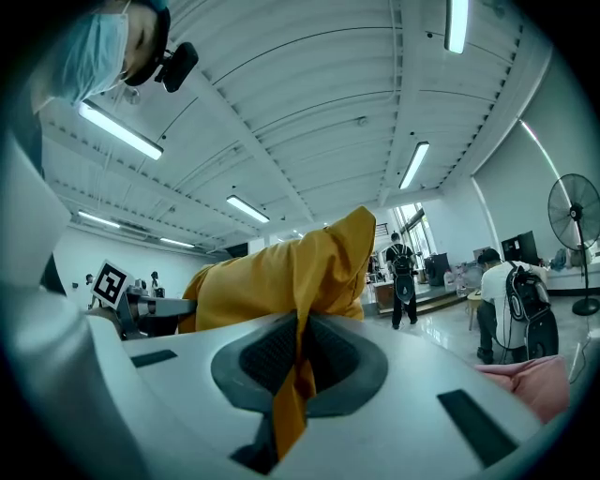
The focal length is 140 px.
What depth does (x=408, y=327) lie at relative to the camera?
1.917m

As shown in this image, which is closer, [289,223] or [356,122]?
[356,122]

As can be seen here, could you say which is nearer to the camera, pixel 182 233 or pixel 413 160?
pixel 413 160

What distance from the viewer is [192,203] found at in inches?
99.27

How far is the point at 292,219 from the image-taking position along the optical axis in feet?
13.558

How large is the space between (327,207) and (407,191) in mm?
2278

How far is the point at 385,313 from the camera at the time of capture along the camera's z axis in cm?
275.6

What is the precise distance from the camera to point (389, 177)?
2.455 m

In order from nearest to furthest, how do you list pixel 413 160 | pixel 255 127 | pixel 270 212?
pixel 255 127
pixel 413 160
pixel 270 212

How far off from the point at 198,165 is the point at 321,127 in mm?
1898

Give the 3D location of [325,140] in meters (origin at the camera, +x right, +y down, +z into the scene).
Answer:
(0.332, -1.422, 1.727)

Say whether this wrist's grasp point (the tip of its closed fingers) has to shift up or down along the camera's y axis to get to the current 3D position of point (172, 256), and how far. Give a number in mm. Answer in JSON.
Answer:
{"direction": "down", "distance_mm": 499}

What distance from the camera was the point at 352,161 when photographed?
2176mm

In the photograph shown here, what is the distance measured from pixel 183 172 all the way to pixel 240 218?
202.3cm

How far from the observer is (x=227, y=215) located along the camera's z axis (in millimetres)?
3392

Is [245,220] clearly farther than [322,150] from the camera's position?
Yes

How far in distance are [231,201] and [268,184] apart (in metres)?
0.765

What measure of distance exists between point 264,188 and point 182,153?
1.554 metres

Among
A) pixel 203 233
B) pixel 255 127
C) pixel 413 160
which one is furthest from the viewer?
pixel 203 233

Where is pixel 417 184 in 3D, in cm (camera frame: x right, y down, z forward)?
(295.5, -145.1, 287.1)

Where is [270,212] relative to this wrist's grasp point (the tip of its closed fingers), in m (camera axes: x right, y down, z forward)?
(-0.822, -0.795, 3.473)

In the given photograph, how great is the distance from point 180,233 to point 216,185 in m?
2.762

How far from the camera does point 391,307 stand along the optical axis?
275.2cm

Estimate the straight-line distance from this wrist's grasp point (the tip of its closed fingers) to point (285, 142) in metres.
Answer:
2.139

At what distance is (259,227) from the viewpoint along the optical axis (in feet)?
14.429

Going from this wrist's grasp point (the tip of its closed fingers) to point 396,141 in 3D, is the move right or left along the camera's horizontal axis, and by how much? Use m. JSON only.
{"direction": "right", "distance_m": 1.435}

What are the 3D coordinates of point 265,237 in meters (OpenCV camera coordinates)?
(-1.140, -0.097, 4.317)
